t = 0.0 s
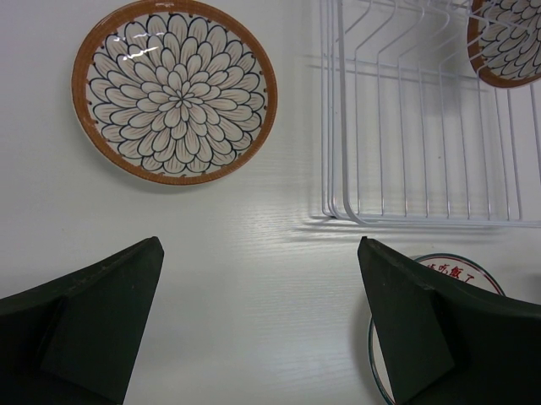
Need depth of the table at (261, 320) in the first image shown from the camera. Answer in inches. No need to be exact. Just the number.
14
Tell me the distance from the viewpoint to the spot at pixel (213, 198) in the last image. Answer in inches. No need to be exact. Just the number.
14
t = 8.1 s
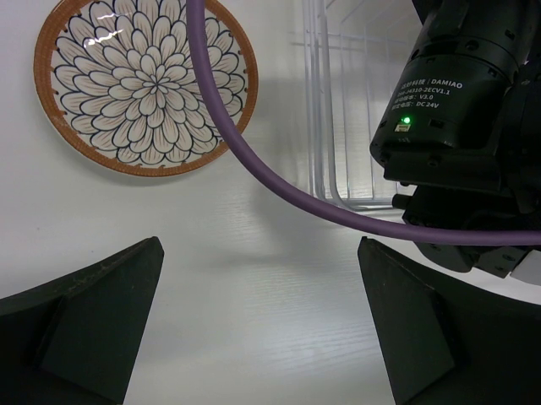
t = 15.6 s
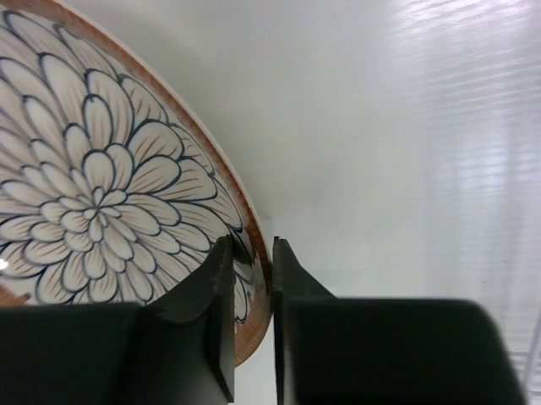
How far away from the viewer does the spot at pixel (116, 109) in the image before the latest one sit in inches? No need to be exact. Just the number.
13
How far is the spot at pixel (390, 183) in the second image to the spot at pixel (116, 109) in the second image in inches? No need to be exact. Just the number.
12
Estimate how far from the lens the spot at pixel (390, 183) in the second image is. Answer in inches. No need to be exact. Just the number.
16
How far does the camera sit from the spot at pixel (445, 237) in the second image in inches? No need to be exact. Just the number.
6
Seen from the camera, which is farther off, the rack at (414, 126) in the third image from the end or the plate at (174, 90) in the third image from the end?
rack
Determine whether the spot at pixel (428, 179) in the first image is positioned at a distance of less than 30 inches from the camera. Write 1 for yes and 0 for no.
1
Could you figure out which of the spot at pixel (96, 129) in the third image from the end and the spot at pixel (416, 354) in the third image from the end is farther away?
spot at pixel (96, 129) in the third image from the end
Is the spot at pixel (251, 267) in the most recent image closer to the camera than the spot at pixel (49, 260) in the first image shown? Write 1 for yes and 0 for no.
1
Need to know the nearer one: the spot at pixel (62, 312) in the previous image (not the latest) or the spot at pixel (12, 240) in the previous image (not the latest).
spot at pixel (62, 312) in the previous image (not the latest)
